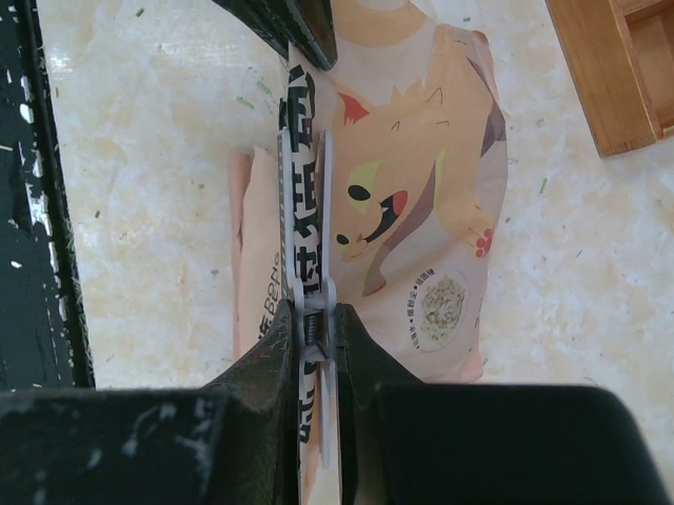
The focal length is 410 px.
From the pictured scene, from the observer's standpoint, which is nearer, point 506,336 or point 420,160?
point 420,160

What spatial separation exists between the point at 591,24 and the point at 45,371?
1.415ft

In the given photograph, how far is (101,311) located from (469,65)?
10.43 inches

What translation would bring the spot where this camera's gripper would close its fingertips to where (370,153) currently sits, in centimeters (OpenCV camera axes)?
(1.9, -6.9, 4.6)

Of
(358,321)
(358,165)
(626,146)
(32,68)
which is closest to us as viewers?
(358,321)

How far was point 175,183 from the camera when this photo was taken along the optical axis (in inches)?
10.69

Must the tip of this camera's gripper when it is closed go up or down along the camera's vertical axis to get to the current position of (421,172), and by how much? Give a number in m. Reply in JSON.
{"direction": "up", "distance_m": 0.063}

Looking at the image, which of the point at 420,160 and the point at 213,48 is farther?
the point at 213,48

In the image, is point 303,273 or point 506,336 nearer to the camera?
point 303,273

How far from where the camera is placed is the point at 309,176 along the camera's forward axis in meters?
0.140

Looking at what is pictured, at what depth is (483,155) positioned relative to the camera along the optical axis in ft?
0.775

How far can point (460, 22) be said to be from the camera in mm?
299

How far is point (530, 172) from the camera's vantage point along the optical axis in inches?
12.25

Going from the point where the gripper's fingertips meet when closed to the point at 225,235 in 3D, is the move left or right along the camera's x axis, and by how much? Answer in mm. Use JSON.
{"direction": "left", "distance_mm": 71}

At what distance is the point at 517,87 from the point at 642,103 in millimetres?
81

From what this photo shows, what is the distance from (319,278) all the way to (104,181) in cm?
19.5

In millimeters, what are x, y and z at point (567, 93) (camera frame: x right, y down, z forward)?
(177, -125, 314)

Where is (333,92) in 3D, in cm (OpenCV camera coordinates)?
(-0.2, -7.0, 17.5)

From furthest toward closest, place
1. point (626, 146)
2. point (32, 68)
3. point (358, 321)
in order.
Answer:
point (626, 146)
point (32, 68)
point (358, 321)

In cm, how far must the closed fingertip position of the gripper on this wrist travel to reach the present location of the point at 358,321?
2.5

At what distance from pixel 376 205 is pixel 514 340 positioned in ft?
0.591

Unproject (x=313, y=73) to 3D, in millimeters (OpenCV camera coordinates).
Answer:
(-8, -65, 147)

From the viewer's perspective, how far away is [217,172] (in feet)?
0.904

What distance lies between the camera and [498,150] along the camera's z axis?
245 mm

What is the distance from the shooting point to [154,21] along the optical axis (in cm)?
26.7

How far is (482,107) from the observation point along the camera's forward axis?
220mm

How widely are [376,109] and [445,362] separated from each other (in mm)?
149
